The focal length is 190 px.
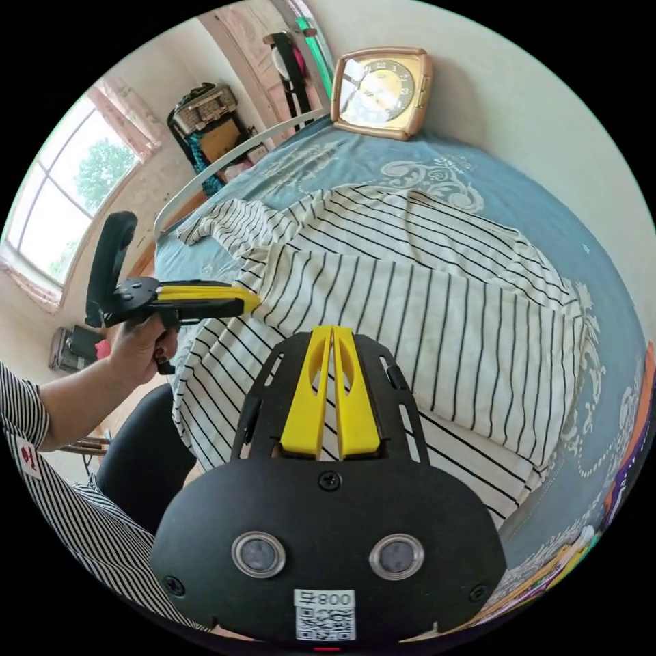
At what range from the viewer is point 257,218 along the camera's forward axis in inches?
15.33

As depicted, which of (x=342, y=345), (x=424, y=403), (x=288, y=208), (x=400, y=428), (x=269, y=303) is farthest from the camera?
(x=288, y=208)

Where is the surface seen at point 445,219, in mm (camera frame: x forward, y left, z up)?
(276, -216, 207)

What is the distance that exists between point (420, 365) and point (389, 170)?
0.467 m

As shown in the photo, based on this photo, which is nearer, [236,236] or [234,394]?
[234,394]

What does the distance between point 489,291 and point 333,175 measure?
0.455m

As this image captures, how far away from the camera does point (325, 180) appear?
1.315 ft

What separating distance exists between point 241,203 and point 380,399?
0.590 metres

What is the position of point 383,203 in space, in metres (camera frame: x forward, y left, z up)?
(0.319, -0.110, 0.254)

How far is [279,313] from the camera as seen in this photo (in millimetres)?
287

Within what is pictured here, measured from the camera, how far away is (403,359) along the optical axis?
0.226 meters

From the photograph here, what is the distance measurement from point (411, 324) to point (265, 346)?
21.1 centimetres

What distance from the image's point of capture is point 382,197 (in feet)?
1.059

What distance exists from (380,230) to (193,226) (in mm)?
543

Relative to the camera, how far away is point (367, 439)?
6.1cm

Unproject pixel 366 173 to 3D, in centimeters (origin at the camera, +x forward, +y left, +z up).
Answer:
(37.4, -9.6, 39.4)

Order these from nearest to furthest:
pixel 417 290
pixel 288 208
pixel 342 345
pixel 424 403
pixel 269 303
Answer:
pixel 342 345
pixel 424 403
pixel 417 290
pixel 269 303
pixel 288 208

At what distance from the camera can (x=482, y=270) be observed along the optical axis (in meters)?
0.233

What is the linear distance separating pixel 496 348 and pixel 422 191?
0.321 metres

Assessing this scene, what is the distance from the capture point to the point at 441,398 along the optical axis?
0.199m

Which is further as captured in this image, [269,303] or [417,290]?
[269,303]

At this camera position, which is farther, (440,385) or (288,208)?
(288,208)

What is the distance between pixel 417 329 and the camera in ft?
0.763
